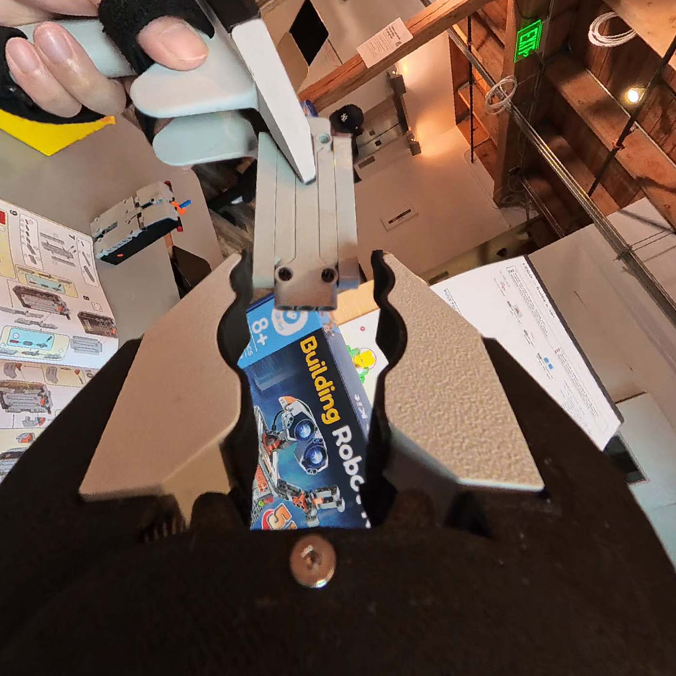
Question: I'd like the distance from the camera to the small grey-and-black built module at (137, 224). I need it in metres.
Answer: About 0.450 metres.

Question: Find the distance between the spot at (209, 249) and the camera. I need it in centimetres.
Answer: About 75.8 centimetres.

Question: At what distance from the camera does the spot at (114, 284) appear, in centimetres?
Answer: About 47.8 centimetres.

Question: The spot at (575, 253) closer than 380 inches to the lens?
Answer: Yep.

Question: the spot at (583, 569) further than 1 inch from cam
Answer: Yep.

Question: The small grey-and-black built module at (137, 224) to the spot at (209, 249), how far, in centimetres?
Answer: About 31.2 centimetres.

